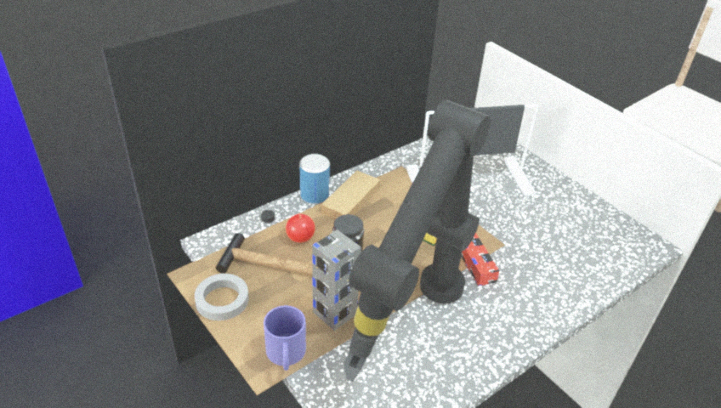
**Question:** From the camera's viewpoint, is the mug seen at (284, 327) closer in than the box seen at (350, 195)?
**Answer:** Yes.

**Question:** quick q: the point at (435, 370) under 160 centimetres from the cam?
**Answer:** Yes.

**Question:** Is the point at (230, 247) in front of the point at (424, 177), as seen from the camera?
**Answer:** No.

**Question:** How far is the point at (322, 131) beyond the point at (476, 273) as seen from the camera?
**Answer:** 52 centimetres.

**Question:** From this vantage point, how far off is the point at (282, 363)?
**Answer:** 127 centimetres.

